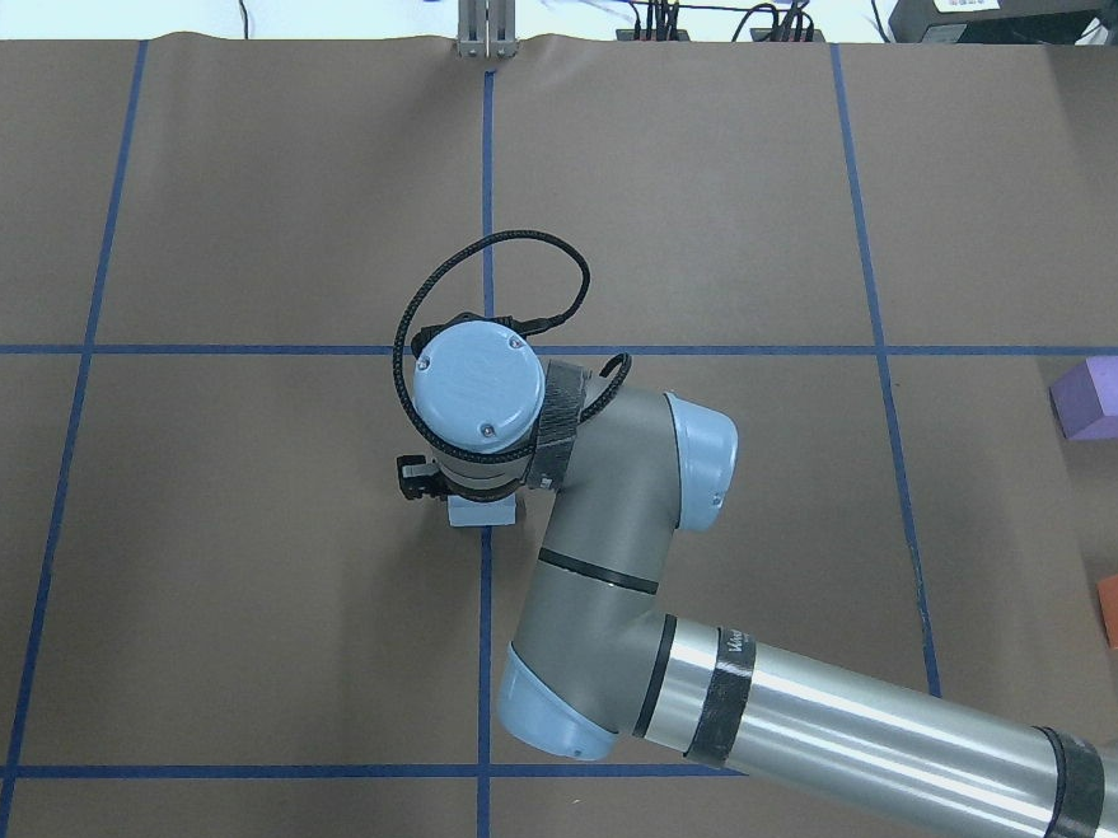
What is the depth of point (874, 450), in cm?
86.3
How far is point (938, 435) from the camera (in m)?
0.866
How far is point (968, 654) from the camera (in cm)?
79.5
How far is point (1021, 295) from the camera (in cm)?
93.1
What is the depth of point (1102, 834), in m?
0.462
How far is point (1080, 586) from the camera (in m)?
0.821
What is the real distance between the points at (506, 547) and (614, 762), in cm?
21.0
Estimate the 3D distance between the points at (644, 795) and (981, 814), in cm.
32.7
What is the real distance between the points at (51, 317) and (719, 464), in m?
0.719
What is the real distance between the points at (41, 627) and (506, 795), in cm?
43.9
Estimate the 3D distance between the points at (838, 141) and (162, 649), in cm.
87.8
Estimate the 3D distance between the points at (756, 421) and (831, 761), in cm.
44.5
